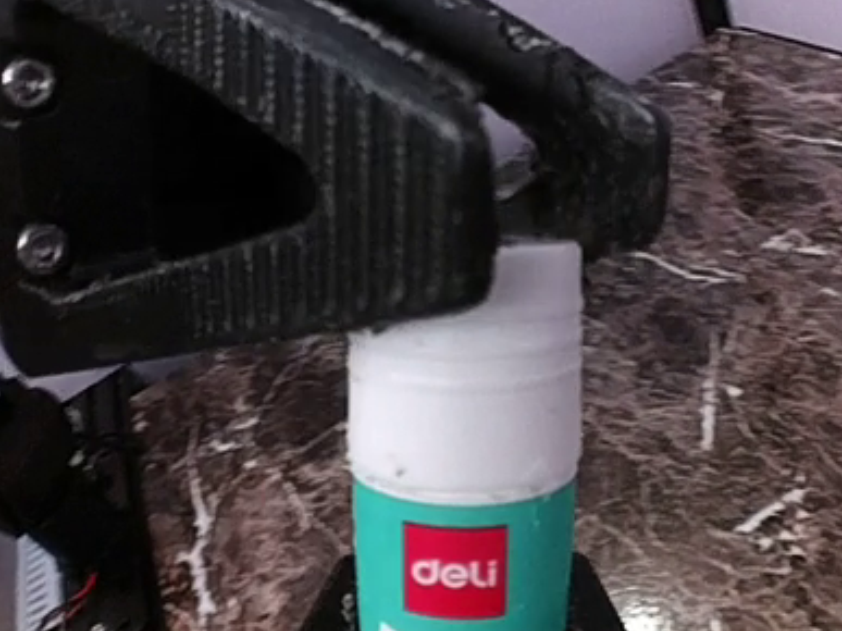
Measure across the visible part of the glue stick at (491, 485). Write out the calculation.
True span ≈ 2.2 cm
Endpoints: (355, 485), (573, 485)
Apparent span = 573 - 355 = 218 px
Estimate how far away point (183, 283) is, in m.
0.07
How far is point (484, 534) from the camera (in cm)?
6.7
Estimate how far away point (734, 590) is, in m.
0.09
